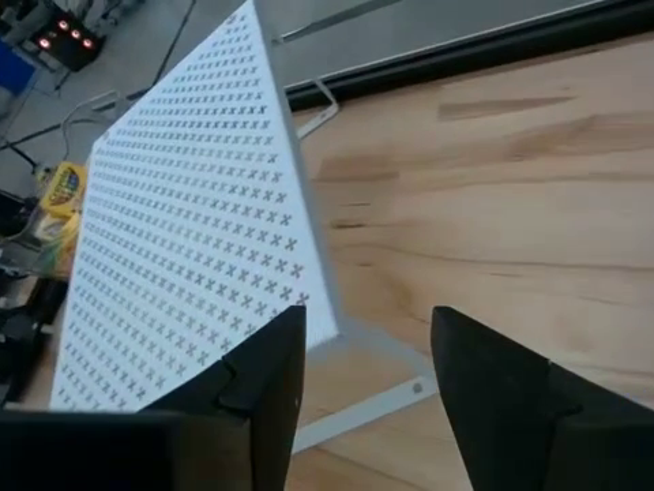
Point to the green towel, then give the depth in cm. No green towel in view, so I can't say.
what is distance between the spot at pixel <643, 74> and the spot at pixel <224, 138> 28.6 centimeters
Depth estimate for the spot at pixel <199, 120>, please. 33.2 centimeters
